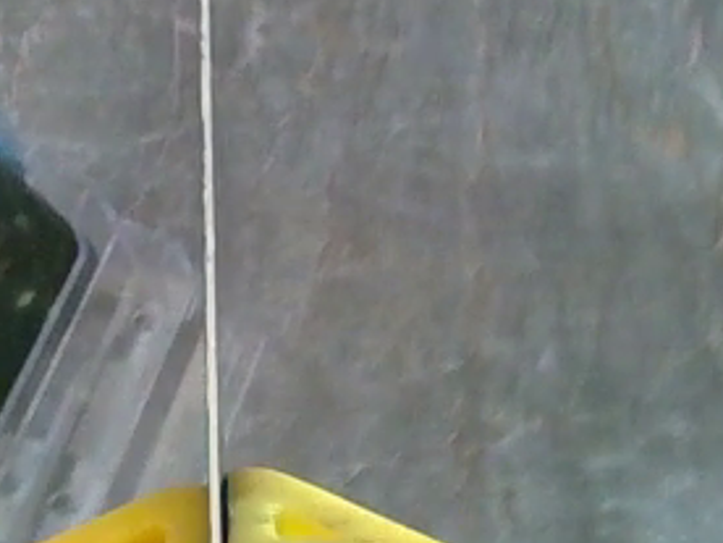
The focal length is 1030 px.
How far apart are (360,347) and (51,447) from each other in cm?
10.8

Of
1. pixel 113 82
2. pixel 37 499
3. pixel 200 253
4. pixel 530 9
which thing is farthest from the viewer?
pixel 530 9

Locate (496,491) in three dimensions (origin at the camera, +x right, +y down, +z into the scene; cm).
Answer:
(4.2, 6.9, 34.6)

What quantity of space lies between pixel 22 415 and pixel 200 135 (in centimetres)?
13.9

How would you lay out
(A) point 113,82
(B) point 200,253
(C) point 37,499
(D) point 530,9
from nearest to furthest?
1. (C) point 37,499
2. (B) point 200,253
3. (A) point 113,82
4. (D) point 530,9

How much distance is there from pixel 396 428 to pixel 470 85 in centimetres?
13.9

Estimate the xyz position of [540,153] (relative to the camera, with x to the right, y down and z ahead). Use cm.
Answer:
(6.7, -4.5, 39.7)

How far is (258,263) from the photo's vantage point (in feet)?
1.207

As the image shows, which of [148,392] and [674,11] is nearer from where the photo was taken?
[148,392]

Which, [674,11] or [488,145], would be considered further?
[674,11]

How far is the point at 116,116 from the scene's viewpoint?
38.6cm

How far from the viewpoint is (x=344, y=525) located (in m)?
0.084

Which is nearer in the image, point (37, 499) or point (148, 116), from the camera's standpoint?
point (37, 499)

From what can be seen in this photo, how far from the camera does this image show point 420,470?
0.346 meters

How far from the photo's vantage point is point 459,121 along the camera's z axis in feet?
1.308

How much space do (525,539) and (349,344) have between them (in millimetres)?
81

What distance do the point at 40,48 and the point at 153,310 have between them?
4.85 inches

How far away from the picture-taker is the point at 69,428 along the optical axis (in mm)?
337

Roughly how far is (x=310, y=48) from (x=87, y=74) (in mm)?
89

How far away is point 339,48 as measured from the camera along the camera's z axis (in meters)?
0.408

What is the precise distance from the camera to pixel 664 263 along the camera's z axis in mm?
383

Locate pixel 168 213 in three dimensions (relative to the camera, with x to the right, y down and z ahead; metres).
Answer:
(-0.070, -0.021, 0.372)

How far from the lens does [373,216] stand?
1.247 ft
